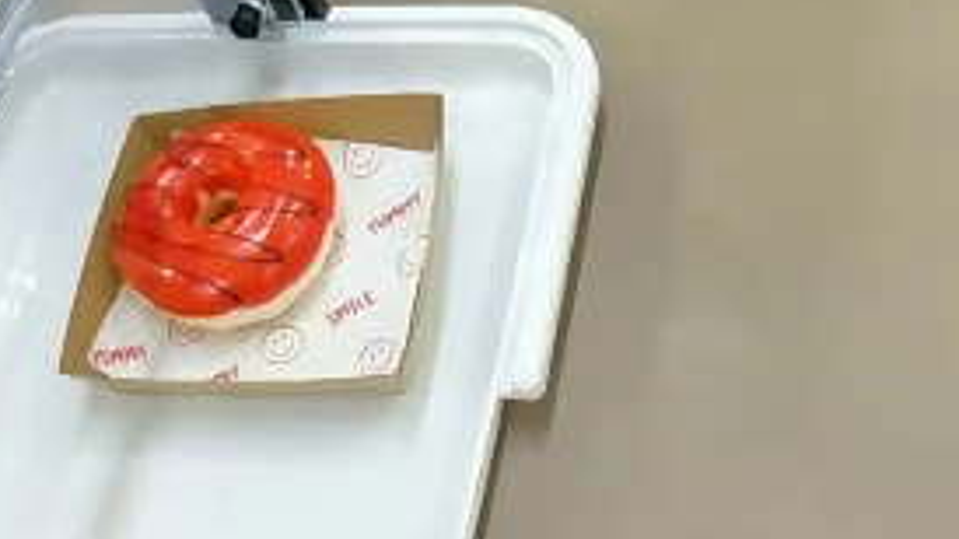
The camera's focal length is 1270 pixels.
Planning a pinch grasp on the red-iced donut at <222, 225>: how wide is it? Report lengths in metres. 0.083 metres
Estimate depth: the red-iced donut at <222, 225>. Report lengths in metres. 0.497 metres
